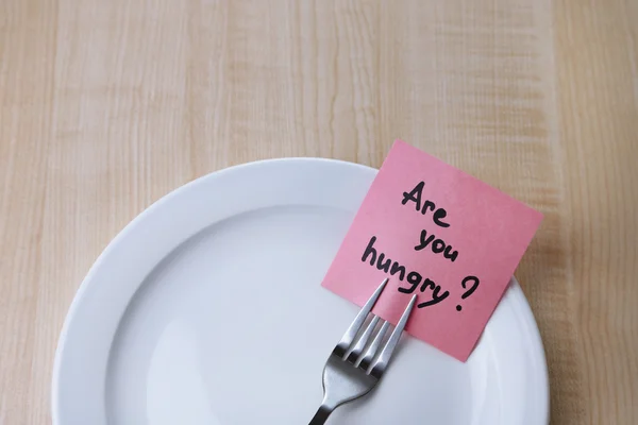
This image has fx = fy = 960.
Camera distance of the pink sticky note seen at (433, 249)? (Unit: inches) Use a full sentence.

The pink sticky note seen at (433, 249) sits 18 in from the camera.

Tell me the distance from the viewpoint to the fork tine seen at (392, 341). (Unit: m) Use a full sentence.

The camera sees the fork tine seen at (392, 341) at a depth of 0.44 m.

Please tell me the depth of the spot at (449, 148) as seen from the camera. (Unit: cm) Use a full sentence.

The estimated depth of the spot at (449, 148) from the camera is 48 cm.

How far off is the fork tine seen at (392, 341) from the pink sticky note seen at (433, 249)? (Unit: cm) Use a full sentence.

The distance from the pink sticky note seen at (433, 249) to the fork tine seen at (392, 341) is 5 cm.

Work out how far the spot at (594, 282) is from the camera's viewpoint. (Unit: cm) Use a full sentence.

From where the picture was taken, the spot at (594, 282) is about 46 cm away.

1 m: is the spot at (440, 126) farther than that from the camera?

No.

